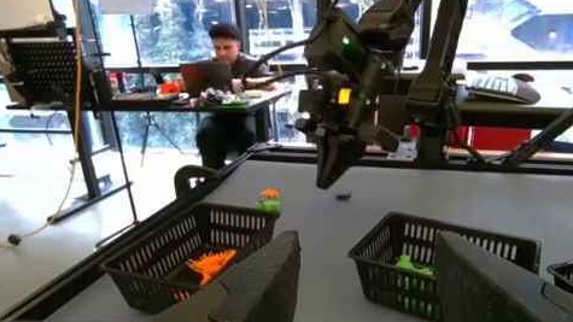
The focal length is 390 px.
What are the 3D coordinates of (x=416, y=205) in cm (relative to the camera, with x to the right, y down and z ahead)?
(19.9, 6.8, 57.7)

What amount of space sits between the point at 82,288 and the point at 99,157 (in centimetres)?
298.6

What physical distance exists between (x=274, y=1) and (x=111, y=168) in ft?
6.222

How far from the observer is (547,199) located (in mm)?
566

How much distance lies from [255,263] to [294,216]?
485mm

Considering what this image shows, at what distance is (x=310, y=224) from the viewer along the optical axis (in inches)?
21.15

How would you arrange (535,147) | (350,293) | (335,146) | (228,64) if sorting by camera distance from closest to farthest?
(350,293)
(335,146)
(535,147)
(228,64)

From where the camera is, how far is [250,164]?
811 millimetres

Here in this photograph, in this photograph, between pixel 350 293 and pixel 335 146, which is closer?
pixel 350 293

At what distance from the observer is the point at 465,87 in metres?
1.118

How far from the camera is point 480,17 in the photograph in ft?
10.651

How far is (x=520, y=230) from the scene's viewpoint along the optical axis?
478mm

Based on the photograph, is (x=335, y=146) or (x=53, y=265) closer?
(x=335, y=146)

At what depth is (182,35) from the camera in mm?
3593

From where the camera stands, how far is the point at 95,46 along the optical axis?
2.310 metres

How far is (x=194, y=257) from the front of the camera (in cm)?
46.2

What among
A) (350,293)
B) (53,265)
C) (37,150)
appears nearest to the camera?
(350,293)

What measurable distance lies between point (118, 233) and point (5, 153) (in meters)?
2.119

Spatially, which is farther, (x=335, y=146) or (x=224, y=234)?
(x=335, y=146)

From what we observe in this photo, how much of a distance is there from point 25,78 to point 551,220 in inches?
99.77

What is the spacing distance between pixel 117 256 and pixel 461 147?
62.3 cm

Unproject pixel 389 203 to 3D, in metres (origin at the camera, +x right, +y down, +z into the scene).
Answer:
(0.159, 0.065, 0.588)

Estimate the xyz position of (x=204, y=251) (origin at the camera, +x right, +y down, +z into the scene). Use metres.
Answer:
(-0.098, 0.110, 0.477)
